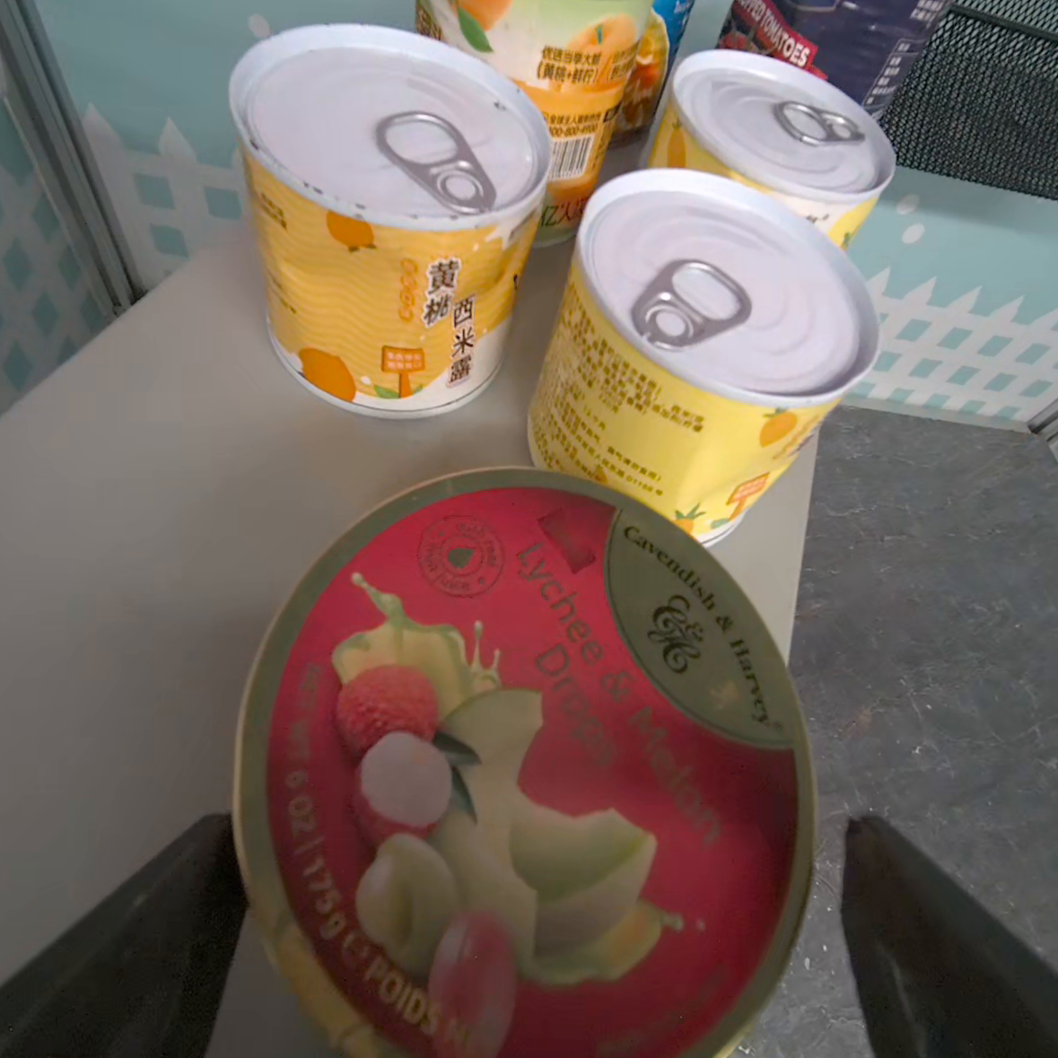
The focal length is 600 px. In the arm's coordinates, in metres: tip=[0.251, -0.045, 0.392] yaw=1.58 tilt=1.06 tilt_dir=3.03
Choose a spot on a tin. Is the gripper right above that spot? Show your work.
Tin: at (392, 144)
Where the gripper would land: (492, 876)
Offset right in the image ≈ -0.039 m
Offset up in the image ≈ 0.134 m
Image right, in the arm's axes = (cos(yaw), sin(yaw)) = (cos(1.58), sin(1.58)) = (-0.009, 1.000)
Image up, in the arm's axes = (-sin(yaw), cos(yaw)) = (-1.000, -0.009)
Move = offset right × image right + offset up × image up = -0.039 × (-0.009, 1.000) + 0.134 × (-1.000, -0.009) = (-0.134, -0.040) m
Goal = tip + move = (0.251, -0.045) + (-0.134, -0.040) = (0.117, -0.085) m
Length of the move = √((-0.134)² + (-0.040)²) = 0.140 m
Lined up (within 0.02 m)? 0.140 ≥ 0.02, so no
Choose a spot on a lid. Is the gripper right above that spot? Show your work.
Lid: at (727, 287)
Where the gripper would land: (492, 876)
Offset right in the image ≈ 0.041 m
Offset up in the image ≈ 0.109 m
Image right, in the arm's axes = (cos(yaw), sin(yaw)) = (cos(1.58), sin(1.58)) = (-0.009, 1.000)
Image up, in the arm's axes = (-sin(yaw), cos(yaw)) = (-1.000, -0.009)
Move = offset right × image right + offset up × image up = 0.041 × (-0.009, 1.000) + 0.109 × (-1.000, -0.009) = (-0.109, 0.040) m
Goal = tip + move = (0.251, -0.045) + (-0.109, 0.040) = (0.142, -0.005) m
Length of the move = √((-0.109)² + 0.040²) = 0.116 m
Lined up (within 0.02 m)? 0.116 ≥ 0.02, so no
